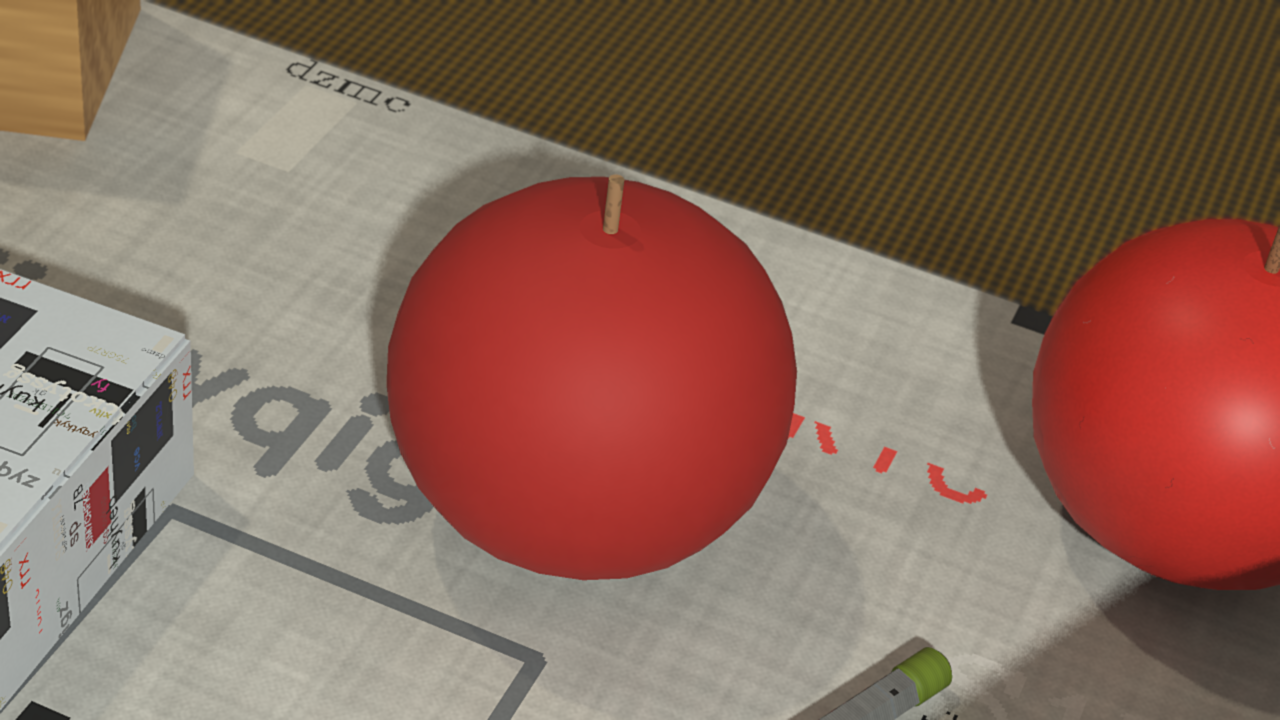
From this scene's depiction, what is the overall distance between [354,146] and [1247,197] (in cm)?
131.4

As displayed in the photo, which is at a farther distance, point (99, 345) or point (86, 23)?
point (86, 23)

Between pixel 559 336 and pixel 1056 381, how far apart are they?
9.4cm

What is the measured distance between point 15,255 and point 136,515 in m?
0.084

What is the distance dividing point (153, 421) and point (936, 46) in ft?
4.856

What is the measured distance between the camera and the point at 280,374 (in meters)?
0.439

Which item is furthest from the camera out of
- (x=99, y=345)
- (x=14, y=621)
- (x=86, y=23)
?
(x=86, y=23)

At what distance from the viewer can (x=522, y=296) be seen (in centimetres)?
36.9

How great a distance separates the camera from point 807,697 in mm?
392

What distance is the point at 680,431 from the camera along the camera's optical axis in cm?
36.8

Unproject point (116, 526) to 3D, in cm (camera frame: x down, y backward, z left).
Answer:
(2.8, -39.1, 8.8)

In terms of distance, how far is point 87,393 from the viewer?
0.382 metres

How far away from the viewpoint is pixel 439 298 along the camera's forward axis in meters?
0.377

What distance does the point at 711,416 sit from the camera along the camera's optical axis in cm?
37.0

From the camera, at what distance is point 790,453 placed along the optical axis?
0.437m

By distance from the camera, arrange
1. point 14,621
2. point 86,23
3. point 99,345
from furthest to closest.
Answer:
point 86,23
point 99,345
point 14,621

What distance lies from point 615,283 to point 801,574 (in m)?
0.075

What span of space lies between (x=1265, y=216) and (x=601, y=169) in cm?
127.9

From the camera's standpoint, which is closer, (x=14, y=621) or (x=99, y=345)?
(x=14, y=621)

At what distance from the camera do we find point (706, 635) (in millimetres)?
400

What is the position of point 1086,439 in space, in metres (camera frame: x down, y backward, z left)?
(0.014, -0.395, -0.076)

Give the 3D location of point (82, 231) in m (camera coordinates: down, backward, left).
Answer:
(-0.026, -0.465, 0.112)

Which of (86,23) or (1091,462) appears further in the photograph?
(86,23)
